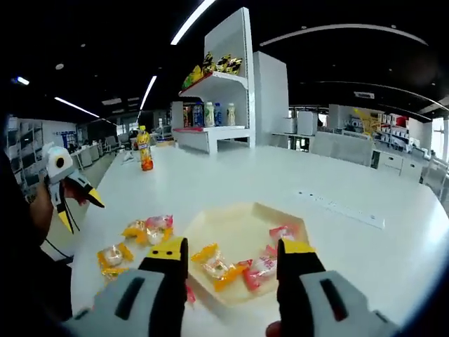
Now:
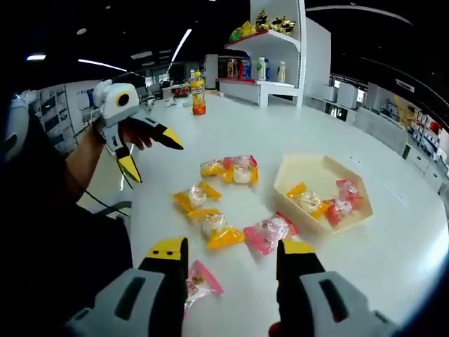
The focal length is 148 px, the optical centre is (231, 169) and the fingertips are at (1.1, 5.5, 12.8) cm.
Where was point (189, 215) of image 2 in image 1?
[103, 273]
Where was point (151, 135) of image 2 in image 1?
[82, 193]
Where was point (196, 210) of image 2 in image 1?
[107, 268]
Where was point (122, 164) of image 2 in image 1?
[60, 218]
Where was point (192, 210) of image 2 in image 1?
[107, 268]
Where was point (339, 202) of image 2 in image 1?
[259, 262]
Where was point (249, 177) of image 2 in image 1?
[160, 239]
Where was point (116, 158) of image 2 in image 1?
[57, 212]
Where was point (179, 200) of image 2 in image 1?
[99, 258]
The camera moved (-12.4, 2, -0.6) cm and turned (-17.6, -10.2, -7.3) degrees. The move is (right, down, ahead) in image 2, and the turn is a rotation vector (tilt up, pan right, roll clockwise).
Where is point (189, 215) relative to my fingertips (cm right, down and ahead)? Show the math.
Same point in image 1: (103, 273)
Lens distortion: too large to triangulate
Depth by eye: about 18.6 cm
Right of the camera: about -5.5 cm
Down from the camera: about 6.1 cm
Offset = (right, down, depth) - fingertips = (-5.5, 6.1, 18.6) - (1.1, 5.5, 12.8) = (-6.6, 0.6, 5.8) cm
Between the fingers? no
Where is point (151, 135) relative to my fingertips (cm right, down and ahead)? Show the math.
Same point in image 1: (82, 193)
Lens distortion: too large to triangulate
Depth by eye: about 25.3 cm
Right of the camera: about -15.4 cm
Down from the camera: about -6.7 cm
Offset = (right, down, depth) - fingertips = (-15.4, -6.7, 25.3) - (1.1, 5.5, 12.8) = (-16.5, -12.2, 12.5) cm
Between the fingers? no
